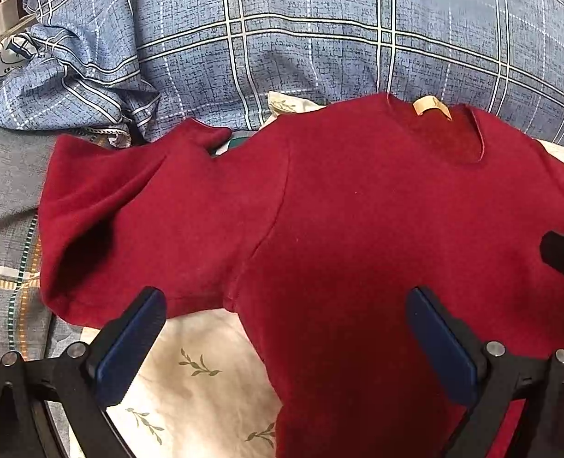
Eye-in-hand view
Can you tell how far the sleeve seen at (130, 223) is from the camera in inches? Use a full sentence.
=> The z-distance from the camera to the sleeve seen at (130, 223) is 6.6 inches.
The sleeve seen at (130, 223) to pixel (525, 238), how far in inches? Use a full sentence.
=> The Euclidean distance from the sleeve seen at (130, 223) to pixel (525, 238) measures 11.1 inches.
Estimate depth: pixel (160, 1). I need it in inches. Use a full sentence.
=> The image puts pixel (160, 1) at a depth of 8.0 inches.
